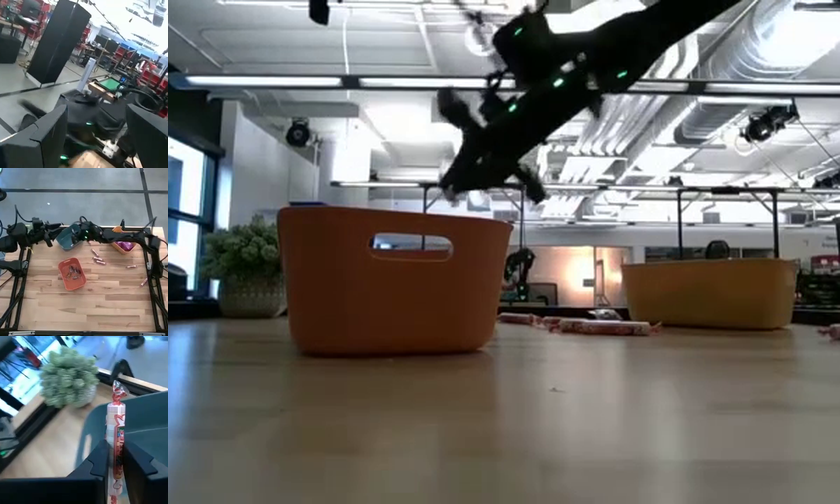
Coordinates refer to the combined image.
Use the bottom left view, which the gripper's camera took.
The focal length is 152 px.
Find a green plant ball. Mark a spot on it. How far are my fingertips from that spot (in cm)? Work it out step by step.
Where the fingertips would meet: pixel (116, 446), depth ≈ 10.9 cm
Green plant ball: pixel (67, 376), depth ≈ 31.1 cm
Forward = object depth − fingertip depth = 31.1 − 10.9 = 20.2 cm
Right of the fingertips ≈ -8.1 cm
Down from the fingertips ≈ -10.8 cm
Distance = √(forward² + right² + down²) = √(20.2² + (-8.1)² + (-10.8)²) = 24.3 cm
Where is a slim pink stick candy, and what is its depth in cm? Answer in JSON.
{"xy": [115, 437], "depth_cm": 9.7}
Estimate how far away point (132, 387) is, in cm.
36.0
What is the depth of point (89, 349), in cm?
244.5
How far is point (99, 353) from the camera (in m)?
2.247
